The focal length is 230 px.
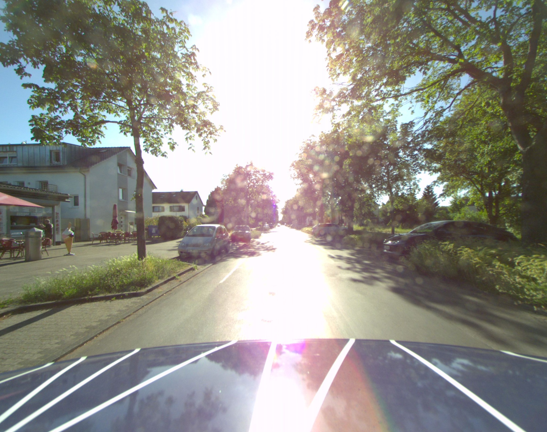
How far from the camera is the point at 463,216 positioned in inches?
826

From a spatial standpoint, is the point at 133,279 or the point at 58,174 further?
the point at 58,174

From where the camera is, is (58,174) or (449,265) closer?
(449,265)

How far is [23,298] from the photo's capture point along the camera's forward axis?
5056 millimetres

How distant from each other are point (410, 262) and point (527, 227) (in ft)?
10.4

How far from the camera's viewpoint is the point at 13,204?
987 centimetres

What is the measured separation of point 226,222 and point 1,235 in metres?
33.7

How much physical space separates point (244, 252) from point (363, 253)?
651cm

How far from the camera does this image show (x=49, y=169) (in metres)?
19.9

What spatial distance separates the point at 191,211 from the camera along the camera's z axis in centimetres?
4803

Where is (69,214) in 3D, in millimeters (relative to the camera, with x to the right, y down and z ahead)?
(-18088, -128, 20414)

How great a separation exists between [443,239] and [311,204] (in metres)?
34.1

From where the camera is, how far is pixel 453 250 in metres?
6.75

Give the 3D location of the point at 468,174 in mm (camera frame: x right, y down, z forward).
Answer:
(13934, -2908, 16366)

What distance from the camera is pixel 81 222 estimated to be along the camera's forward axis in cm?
1957

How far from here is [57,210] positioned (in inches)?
601

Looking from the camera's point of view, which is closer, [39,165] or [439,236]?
[439,236]

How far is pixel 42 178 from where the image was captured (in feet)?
67.6

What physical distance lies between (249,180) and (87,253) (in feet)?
70.4

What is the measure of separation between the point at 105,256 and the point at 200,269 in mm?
6122

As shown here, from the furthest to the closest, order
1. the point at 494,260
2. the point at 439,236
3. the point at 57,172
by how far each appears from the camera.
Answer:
the point at 57,172 > the point at 439,236 > the point at 494,260

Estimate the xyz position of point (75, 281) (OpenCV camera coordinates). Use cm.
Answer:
(-471, 157, 541)

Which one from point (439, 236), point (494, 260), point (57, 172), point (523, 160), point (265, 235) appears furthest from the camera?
point (265, 235)
